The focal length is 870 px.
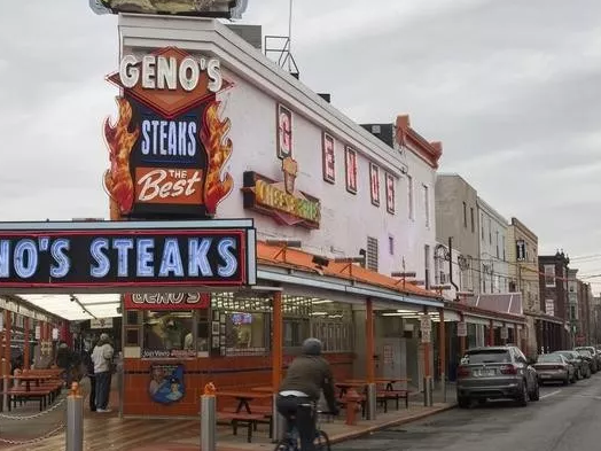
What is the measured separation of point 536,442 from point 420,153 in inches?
948

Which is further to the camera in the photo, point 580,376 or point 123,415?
point 580,376

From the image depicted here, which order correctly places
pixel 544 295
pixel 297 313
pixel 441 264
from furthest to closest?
pixel 544 295
pixel 441 264
pixel 297 313

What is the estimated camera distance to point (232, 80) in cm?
2194

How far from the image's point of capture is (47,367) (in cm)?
3083

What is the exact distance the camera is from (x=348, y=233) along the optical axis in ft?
95.8

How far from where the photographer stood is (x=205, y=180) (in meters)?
20.3

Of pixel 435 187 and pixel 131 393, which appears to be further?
pixel 435 187

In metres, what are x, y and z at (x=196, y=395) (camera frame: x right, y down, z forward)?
(-2.30, 3.75, 19.15)

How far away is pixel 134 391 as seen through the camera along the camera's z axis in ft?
62.9

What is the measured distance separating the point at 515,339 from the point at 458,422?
36.1 meters

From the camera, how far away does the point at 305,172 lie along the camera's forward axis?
26.1 metres

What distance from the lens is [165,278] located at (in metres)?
14.0

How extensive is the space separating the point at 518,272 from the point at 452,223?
17853 mm

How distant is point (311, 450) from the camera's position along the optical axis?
986 centimetres

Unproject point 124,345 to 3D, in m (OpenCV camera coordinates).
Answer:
(-3.94, 2.70, 19.36)

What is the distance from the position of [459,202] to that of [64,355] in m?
26.1

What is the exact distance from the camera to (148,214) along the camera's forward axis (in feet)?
65.9

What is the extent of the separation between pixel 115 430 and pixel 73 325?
3043cm

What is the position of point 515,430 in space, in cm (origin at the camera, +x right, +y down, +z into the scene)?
(424, 405, 1723)

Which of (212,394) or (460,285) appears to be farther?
(460,285)

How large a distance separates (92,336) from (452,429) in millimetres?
27625

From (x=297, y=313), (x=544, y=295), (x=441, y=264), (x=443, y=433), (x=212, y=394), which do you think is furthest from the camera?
(x=544, y=295)
